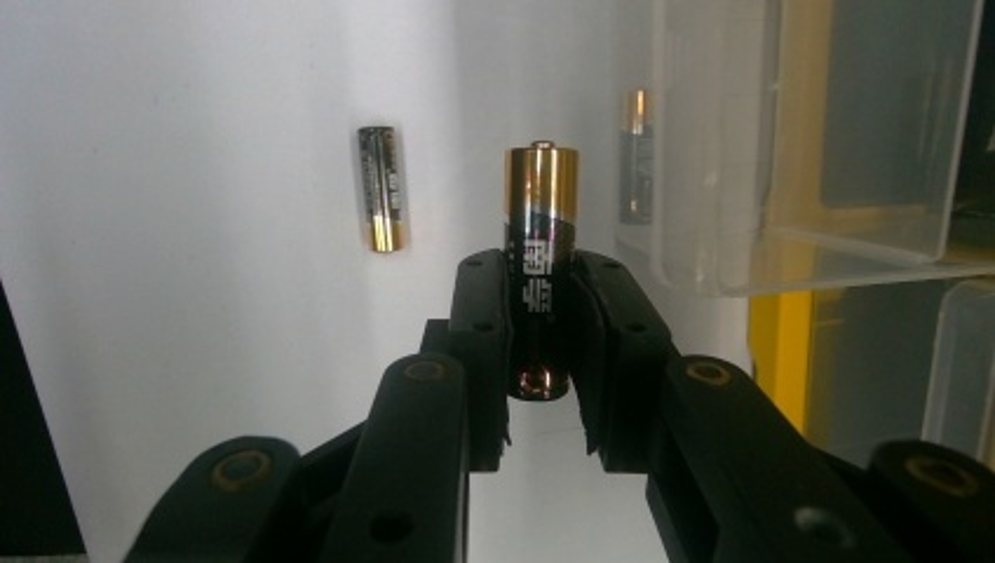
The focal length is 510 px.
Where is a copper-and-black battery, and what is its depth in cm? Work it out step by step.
Pixel: (540, 165)
Endpoints: (508, 270), (569, 270)
Size in pixels = 569 - 508 = 61 px
Physical size ≈ 1.2 cm
Distance = focal length × physical size / size in pixels = 510 × 1.2 / 61 = 10.0 cm
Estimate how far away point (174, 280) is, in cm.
20.9
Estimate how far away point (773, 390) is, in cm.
23.5
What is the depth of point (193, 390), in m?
0.220
